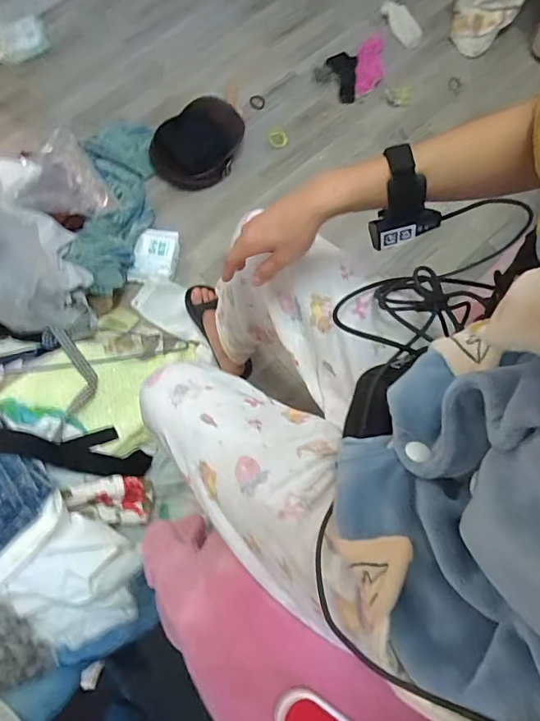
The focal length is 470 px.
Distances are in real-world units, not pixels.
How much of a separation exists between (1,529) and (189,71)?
119.2 centimetres

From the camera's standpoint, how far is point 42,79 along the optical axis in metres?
1.292

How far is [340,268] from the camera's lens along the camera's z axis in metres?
0.591

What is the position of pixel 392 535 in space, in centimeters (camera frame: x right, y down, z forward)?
(9.8, 14.1, 37.8)

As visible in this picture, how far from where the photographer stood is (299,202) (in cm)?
46.9

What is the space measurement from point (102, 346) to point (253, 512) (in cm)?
66.6

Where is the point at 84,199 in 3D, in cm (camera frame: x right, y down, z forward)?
(-44.1, -38.3, 111.9)

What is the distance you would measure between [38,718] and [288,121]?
1296 millimetres

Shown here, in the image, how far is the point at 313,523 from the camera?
1.567 ft

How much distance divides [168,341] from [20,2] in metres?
1.062

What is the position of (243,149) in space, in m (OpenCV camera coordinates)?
(-0.068, -0.535, 1.197)

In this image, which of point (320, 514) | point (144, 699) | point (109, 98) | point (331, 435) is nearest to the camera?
point (320, 514)

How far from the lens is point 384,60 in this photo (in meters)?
1.278

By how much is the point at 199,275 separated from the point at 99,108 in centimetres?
64.2

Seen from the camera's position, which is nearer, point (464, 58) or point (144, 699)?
point (144, 699)

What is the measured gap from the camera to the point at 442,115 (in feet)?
4.209

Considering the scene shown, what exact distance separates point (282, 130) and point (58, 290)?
697mm

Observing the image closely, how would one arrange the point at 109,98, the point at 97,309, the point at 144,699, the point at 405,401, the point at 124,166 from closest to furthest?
1. the point at 405,401
2. the point at 144,699
3. the point at 97,309
4. the point at 124,166
5. the point at 109,98

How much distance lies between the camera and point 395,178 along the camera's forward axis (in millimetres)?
431

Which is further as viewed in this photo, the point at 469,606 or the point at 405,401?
the point at 405,401

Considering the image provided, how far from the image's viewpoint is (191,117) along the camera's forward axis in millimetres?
1181

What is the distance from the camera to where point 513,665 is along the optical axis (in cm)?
29.7

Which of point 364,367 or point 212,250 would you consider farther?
point 212,250
